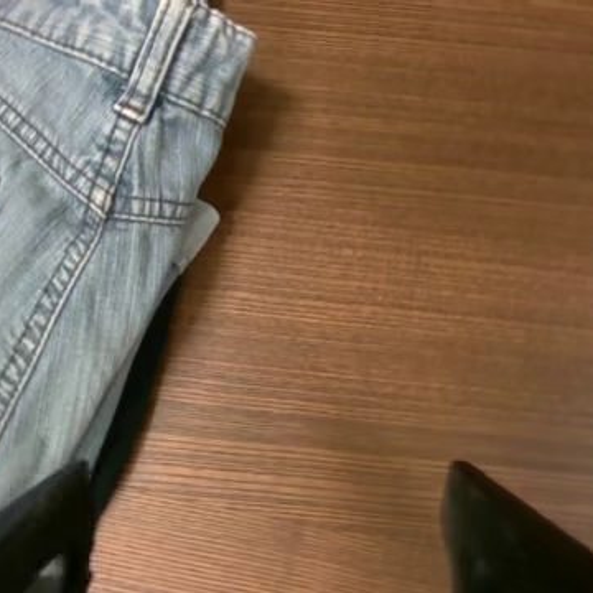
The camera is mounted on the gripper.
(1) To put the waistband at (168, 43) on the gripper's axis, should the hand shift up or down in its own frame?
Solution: up
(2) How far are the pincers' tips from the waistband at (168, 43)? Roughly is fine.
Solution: approx. 172 millimetres
